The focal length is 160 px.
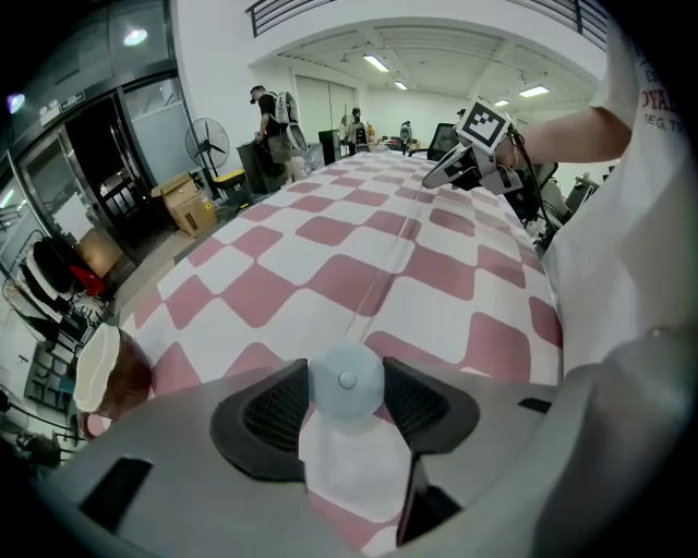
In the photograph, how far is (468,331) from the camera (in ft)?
0.444

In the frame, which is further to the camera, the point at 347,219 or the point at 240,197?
the point at 240,197

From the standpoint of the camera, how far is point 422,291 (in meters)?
0.168

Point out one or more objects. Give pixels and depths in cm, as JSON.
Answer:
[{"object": "round pale-blue tape measure", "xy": [346, 383], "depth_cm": 8.6}]

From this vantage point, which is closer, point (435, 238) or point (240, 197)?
point (435, 238)

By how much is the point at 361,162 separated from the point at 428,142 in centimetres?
710.3

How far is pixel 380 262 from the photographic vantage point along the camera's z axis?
0.652 ft

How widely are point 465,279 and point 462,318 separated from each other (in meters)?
0.058

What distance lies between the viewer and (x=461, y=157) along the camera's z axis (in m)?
0.198

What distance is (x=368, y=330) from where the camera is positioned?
0.474 ft

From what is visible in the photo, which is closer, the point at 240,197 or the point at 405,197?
the point at 405,197

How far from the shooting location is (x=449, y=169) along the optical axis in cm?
22.6

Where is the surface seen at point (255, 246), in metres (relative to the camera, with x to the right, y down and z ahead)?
(-0.137, -0.051, 0.233)

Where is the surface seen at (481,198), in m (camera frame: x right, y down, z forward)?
(0.363, -0.215, 0.335)

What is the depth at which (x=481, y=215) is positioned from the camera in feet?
0.914

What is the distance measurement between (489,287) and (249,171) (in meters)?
3.250

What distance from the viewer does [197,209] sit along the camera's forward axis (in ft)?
5.380

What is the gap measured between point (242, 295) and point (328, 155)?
184.90 inches
